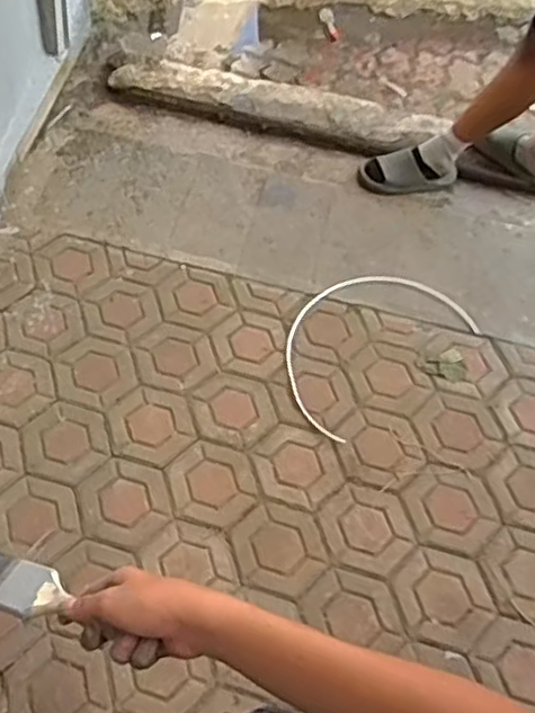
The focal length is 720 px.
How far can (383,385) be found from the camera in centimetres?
186.2

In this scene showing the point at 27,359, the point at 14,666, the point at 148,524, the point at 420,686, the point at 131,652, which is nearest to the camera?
the point at 420,686

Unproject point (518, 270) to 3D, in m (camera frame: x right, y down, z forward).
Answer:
(0.684, -0.237, 2.178)

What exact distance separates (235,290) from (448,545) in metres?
0.820

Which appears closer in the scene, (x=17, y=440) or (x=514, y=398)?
(x=17, y=440)

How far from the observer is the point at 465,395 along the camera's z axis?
188.7 cm

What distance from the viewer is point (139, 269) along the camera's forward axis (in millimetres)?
1943

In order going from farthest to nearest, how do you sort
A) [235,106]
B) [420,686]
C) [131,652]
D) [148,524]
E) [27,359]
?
[235,106], [27,359], [148,524], [131,652], [420,686]

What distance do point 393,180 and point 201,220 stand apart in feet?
1.951

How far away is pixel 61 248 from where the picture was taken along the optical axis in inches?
76.38

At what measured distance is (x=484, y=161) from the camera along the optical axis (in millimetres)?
2332

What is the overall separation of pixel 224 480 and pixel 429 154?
1.202 metres

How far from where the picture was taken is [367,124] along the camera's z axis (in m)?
2.379

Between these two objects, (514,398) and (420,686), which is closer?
(420,686)

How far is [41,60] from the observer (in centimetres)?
219.3

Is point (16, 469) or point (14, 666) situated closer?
point (14, 666)

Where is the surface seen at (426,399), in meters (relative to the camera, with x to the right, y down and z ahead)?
(0.376, 0.108, 1.862)

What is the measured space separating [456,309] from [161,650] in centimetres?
163.5

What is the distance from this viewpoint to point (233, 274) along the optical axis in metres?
1.991

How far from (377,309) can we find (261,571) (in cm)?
79.1

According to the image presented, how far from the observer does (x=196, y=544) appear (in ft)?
5.085

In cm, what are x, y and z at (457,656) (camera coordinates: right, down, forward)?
(37.3, 60.8, 153.1)

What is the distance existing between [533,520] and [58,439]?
3.578ft
